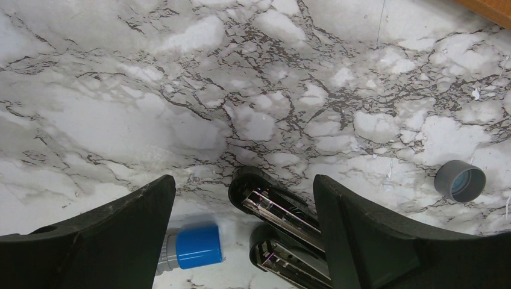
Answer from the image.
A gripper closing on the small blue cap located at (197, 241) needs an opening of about 0.031 m.
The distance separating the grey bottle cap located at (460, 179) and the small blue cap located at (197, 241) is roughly 0.223 m.
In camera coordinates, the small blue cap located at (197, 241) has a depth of 0.188 m.
